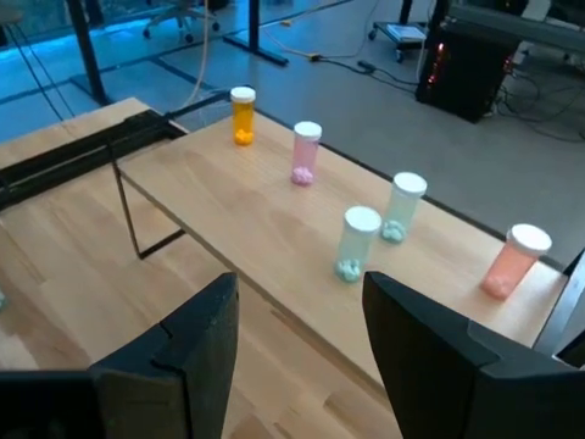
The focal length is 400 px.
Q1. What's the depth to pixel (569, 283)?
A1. 303mm.

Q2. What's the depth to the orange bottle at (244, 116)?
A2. 443mm.

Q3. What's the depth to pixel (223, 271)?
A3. 516mm.

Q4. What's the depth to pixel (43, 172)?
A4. 617mm.

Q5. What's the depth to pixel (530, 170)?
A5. 2291mm.

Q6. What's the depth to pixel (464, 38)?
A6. 2488mm.

